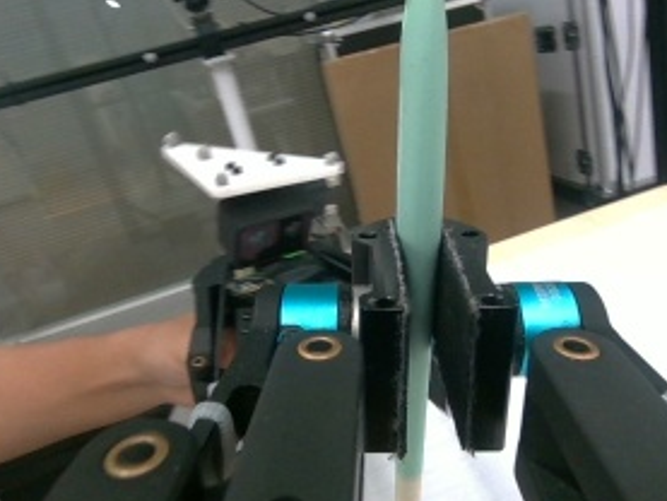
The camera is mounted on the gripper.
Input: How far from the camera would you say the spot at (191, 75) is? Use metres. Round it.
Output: approx. 2.3 m
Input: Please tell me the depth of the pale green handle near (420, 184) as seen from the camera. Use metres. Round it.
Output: approx. 0.1 m
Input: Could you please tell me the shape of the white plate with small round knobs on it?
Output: The white plate is roughly triangular.
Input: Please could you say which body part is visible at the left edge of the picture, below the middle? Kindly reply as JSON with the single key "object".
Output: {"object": "a person's forearm"}
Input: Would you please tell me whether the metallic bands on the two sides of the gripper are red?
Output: No, the metallic bands are bright blue.
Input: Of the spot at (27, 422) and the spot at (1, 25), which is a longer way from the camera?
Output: the spot at (1, 25)
